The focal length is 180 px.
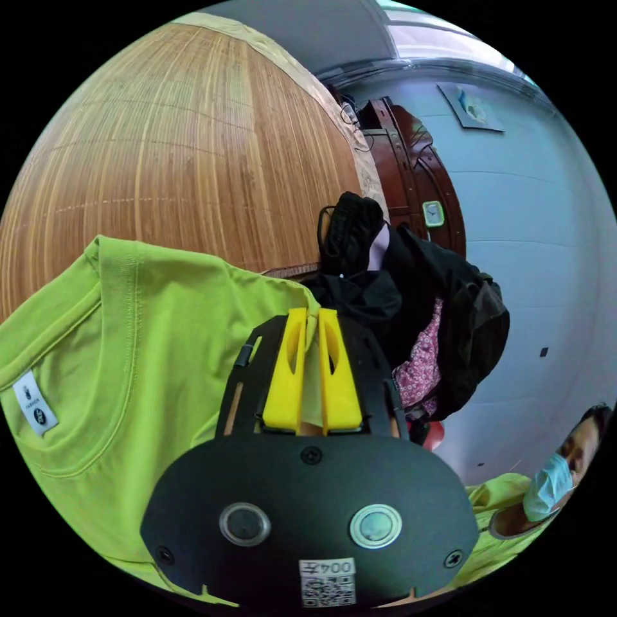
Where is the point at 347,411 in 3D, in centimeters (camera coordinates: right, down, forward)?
(1.4, 3.8, 6.5)

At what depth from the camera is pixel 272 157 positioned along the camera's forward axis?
0.22 meters

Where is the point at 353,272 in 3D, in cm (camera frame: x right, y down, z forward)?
(8.3, -8.3, 34.0)

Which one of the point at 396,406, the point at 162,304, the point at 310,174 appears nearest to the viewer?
the point at 396,406

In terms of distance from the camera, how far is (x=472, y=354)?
36.1 centimetres

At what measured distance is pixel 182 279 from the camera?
12.8cm

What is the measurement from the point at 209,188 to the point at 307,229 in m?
0.19

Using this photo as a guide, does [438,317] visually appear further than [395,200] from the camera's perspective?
No

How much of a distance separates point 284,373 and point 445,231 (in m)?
1.49

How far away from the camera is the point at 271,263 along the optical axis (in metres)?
0.23

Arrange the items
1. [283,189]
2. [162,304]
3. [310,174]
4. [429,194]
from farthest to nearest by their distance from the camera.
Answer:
[429,194]
[310,174]
[283,189]
[162,304]

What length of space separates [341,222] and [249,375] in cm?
35.3

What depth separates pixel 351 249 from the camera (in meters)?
0.34

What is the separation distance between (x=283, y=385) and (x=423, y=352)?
16.80 inches

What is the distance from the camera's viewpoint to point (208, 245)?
0.15 meters

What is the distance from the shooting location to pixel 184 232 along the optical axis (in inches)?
5.08

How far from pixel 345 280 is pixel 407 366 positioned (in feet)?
0.90

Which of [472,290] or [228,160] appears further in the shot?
[472,290]

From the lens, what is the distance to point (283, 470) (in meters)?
0.04

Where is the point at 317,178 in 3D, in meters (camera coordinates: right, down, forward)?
(0.014, -0.316, 0.351)

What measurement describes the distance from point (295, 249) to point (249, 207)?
3.94 inches

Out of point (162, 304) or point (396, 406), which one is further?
point (162, 304)

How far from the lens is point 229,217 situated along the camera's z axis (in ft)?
0.56
